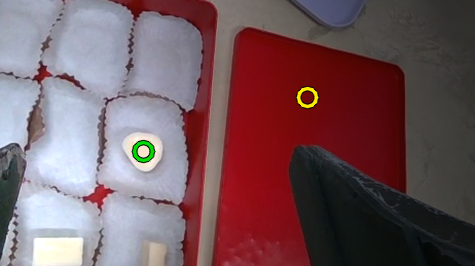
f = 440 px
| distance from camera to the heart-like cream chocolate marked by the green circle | 14.4 in |
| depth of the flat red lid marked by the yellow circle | 17.7 in |
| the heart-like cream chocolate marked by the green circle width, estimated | 1.3 in |
